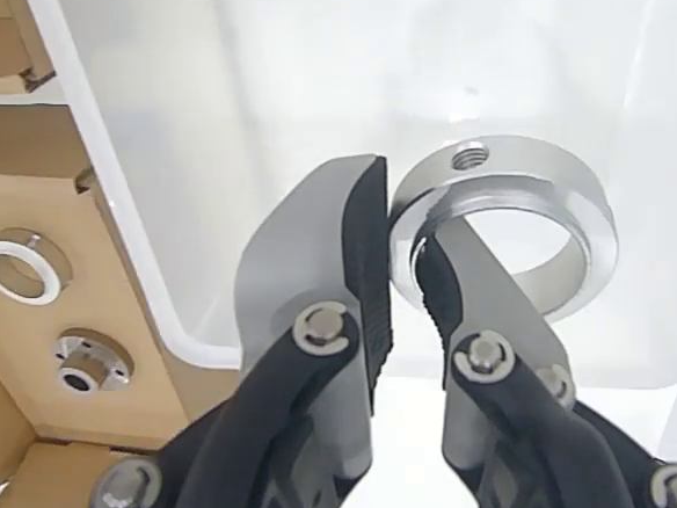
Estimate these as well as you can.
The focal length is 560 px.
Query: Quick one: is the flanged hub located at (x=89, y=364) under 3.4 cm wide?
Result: no
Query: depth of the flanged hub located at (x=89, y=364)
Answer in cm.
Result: 36.5 cm
